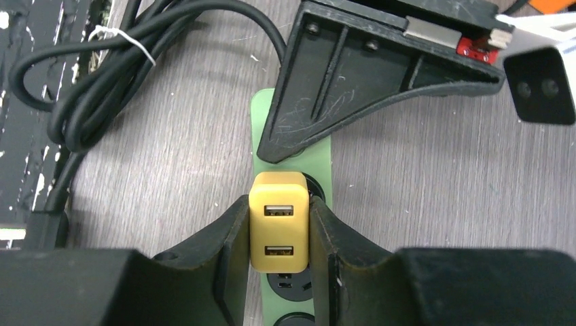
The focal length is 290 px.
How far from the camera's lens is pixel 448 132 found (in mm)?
266

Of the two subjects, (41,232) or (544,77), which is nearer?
(544,77)

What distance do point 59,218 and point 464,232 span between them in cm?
32.0

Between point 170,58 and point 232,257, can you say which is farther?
point 170,58

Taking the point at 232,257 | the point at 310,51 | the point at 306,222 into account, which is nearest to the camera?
the point at 232,257

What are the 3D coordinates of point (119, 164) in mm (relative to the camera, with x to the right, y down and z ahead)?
(-124, -1, 220)

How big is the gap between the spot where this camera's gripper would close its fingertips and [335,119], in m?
0.05

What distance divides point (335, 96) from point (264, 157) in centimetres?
4.9

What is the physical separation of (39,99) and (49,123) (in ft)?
0.15

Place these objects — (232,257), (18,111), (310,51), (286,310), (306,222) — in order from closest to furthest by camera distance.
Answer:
1. (232,257)
2. (306,222)
3. (310,51)
4. (286,310)
5. (18,111)

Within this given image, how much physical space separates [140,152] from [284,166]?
12.1cm

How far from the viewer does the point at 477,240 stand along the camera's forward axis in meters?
0.26

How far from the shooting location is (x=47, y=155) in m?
0.21

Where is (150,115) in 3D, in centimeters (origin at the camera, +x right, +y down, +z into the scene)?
(-10.3, -4.0, 22.5)

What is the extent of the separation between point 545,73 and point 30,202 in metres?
0.33

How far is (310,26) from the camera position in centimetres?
13.9

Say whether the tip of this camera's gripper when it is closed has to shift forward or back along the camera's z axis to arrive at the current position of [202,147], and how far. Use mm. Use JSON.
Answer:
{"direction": "forward", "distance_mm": 81}

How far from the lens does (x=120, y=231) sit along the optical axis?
0.22m

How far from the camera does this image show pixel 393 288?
4.1 cm

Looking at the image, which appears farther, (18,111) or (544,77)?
(18,111)

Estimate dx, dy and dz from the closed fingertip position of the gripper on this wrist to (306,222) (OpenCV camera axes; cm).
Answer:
(1.2, 0.5, -2.5)

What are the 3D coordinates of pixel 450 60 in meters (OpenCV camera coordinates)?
(0.074, -0.048, 0.131)

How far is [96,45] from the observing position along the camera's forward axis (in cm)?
19.1

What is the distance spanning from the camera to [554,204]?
0.28 m

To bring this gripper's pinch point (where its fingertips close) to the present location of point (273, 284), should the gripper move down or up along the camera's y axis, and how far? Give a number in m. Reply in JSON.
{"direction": "down", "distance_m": 0.052}

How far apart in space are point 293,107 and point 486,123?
0.22m

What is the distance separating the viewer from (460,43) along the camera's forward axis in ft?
0.45
